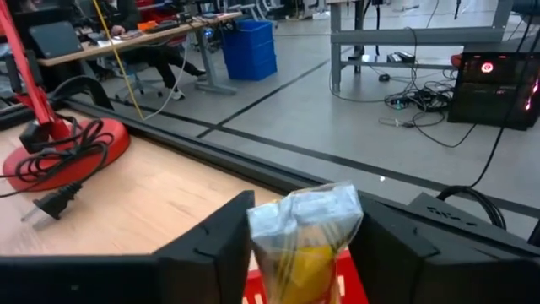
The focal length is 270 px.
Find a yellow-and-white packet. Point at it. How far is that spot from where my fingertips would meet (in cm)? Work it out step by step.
Where the fingertips would meet: at (297, 199), depth: about 10.9 cm
Yellow-and-white packet: at (305, 232), depth: about 7.7 cm
Forward = object depth - fingertip depth = 7.7 - 10.9 = -3.2 cm
Right of the fingertips: about -0.1 cm
Down from the fingertips: about 0.4 cm
Distance = sqrt(forward^2 + right^2 + down^2) = sqrt((-3.2)^2 + (-0.1)^2 + 0.4^2) = 3.2 cm
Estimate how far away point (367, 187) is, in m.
1.518
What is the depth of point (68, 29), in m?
1.756
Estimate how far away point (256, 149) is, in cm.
198.6
